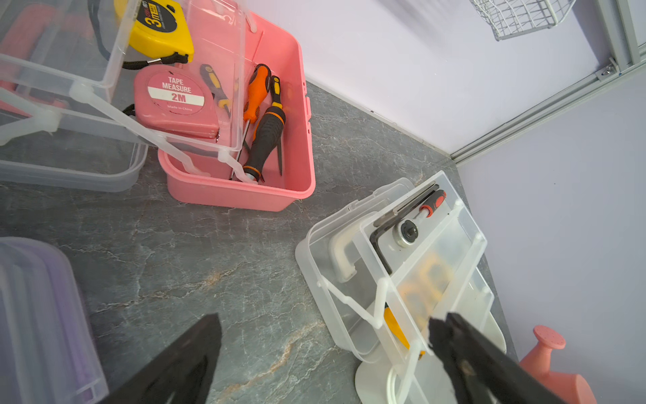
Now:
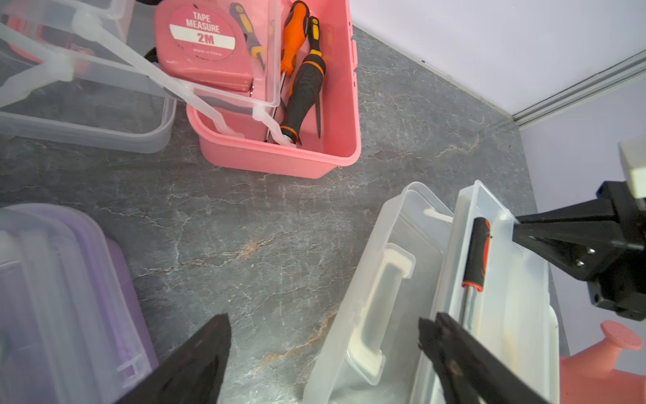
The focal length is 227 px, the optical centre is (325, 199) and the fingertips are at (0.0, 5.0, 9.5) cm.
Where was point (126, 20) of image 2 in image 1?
[113, 87]
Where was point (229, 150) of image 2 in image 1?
[196, 188]
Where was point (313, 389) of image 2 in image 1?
out of view
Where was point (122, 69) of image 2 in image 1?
[103, 122]
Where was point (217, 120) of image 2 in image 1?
[186, 162]
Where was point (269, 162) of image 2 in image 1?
[233, 198]
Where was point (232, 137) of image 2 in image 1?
[199, 176]
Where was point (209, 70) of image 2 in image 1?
[181, 122]
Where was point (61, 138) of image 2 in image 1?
[26, 179]
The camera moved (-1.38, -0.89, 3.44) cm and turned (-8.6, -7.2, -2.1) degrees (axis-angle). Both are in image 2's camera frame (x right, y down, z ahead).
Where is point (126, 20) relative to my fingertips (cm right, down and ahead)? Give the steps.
Same point in image 1: (113, 87)
Lens distortion: small
Without the rotation = (113, 87) rotated by (8.6, 7.2, 2.1) degrees = (150, 48)
Shift in y = 48 − 20 = 28 px
Pixels from centre = 48 − 199 = -151 px
Depth = (focal length × move down − pixels from centre × move ahead) ÷ shift = (227 × (-0.89) − (-151) × 3.44) ÷ 28 = (-202.03 − (-519.44)) ÷ 28 = 317.41 ÷ 28 = 11.3 cm
Right of the camera ≈ -10.0 cm
Down from the camera ≈ -8.4 cm
From the fingertips = (right, down, depth) − fingertips = (-10.0, -8.4, 11.3) − (0.0, 5.0, 9.5) = (-10.0, -13.4, 1.8) cm
Would the fingertips close on that exact spot? no
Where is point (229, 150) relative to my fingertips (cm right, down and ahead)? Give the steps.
Same point in image 1: (196, 188)
Lens distortion: small
Without the rotation = (196, 188) rotated by (8.6, 7.2, 2.1) degrees = (230, 151)
Shift in x = 230 − 229 = 1 px, too small to triangulate
Depth ≈ 19.4 cm
Right of the camera ≈ -8.2 cm
Down from the camera ≈ -3.9 cm
From the fingertips = (right, down, depth) − fingertips = (-8.2, -3.9, 19.4) − (0.0, 5.0, 9.5) = (-8.2, -8.9, 9.9) cm
Would the fingertips close on that exact spot? no
